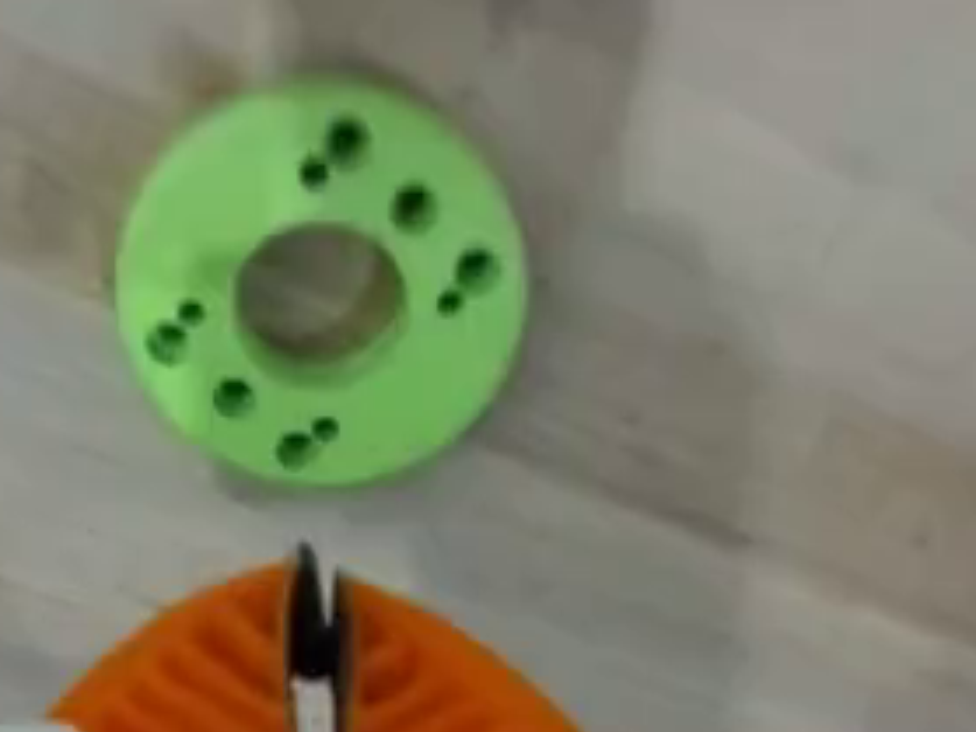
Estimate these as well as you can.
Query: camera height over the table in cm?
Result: roughly 27.8 cm
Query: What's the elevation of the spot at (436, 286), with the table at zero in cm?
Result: roughly 1.9 cm
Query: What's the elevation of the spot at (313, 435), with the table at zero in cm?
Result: roughly 1.9 cm
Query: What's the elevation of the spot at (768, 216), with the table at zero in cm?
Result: roughly 0.0 cm
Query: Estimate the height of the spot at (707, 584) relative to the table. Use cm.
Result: roughly 0.0 cm
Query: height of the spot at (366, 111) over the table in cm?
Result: roughly 1.9 cm
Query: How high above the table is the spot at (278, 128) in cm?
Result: roughly 1.9 cm
